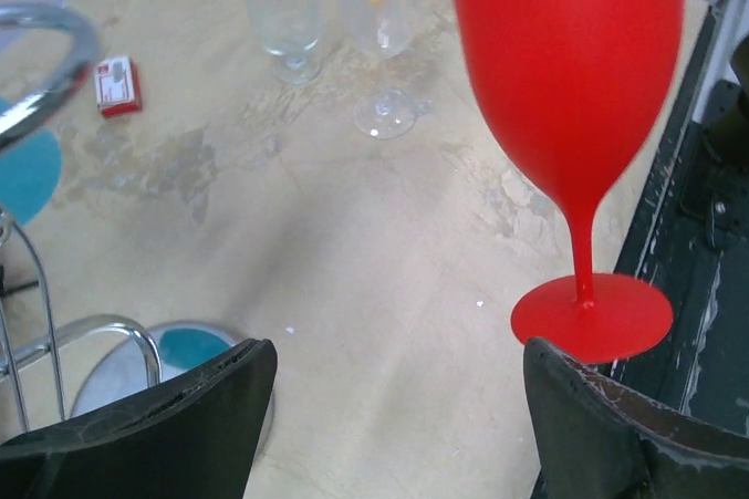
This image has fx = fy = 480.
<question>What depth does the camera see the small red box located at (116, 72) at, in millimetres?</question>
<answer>502</answer>
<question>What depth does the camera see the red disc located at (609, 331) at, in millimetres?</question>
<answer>210</answer>
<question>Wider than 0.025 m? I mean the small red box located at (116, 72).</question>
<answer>yes</answer>
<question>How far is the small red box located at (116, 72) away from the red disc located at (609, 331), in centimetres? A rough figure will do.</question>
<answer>56</answer>
